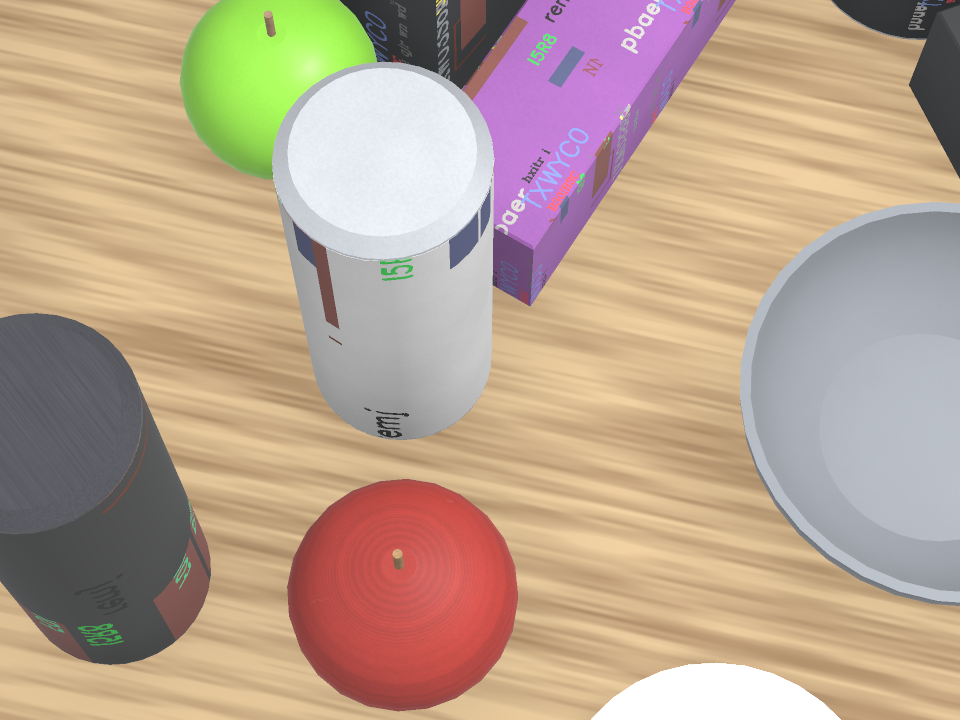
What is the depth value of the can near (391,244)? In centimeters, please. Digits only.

47.0

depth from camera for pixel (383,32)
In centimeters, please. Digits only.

61.1

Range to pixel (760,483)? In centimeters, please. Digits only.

58.7

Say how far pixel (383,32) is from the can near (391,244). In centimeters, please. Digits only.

15.9

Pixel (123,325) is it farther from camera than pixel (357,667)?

yes

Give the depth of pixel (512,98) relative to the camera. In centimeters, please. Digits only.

58.8

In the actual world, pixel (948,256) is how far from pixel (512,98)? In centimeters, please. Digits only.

13.6

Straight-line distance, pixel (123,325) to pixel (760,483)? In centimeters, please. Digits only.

19.6

